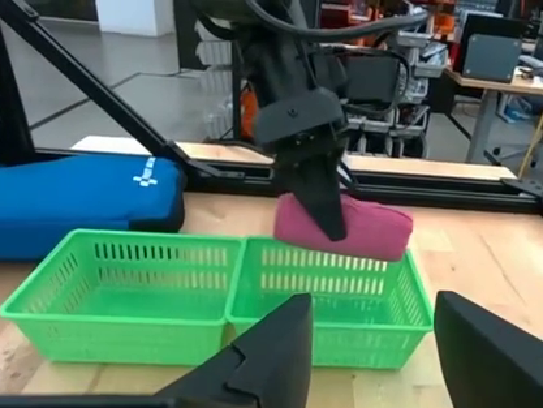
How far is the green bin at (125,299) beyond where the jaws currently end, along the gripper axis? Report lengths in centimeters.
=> 23.7
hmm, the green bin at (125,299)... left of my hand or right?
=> left
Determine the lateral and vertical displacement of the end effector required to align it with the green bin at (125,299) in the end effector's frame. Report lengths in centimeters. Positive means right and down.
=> [-19.7, 12.9]
